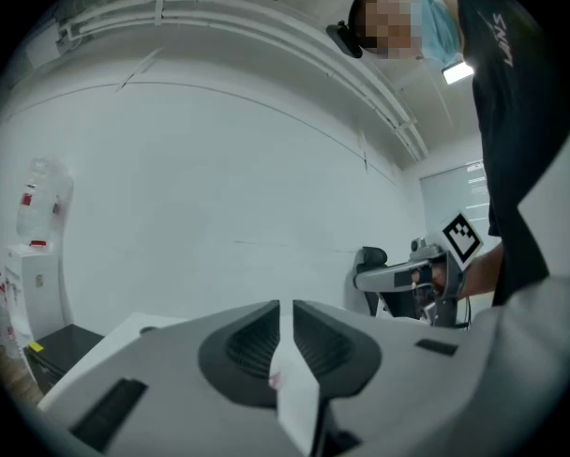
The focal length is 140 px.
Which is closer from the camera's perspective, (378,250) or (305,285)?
(305,285)

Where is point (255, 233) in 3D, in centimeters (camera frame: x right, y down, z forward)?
(-16.8, 2.6, 79.3)

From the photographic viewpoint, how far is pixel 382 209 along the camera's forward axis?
150.3cm

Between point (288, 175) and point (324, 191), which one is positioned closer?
point (288, 175)

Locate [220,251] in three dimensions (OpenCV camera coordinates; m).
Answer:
(-0.333, 0.116, 0.694)

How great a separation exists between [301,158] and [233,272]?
36.32 inches

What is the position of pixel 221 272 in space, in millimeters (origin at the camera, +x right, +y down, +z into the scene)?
(-328, 227, 680)

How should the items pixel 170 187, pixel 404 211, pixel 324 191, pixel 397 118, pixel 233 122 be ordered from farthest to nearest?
1. pixel 404 211
2. pixel 397 118
3. pixel 324 191
4. pixel 233 122
5. pixel 170 187

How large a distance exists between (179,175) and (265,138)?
61.2 cm

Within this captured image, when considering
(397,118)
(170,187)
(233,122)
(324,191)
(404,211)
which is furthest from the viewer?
(404,211)

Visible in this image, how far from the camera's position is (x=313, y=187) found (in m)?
1.035

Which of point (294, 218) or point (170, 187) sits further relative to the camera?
point (294, 218)

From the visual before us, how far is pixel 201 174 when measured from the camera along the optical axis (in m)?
0.690

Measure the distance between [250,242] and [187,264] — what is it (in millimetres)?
348

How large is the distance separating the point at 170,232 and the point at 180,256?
131mm

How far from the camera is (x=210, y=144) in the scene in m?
0.727

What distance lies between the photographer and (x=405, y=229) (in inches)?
72.73

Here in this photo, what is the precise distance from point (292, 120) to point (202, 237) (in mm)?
1148

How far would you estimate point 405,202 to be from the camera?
2000 mm

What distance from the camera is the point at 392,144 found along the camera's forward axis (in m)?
2.219

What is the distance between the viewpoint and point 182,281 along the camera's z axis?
0.583 metres

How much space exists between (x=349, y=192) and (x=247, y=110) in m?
1.093

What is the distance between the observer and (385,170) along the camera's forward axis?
1.763 m
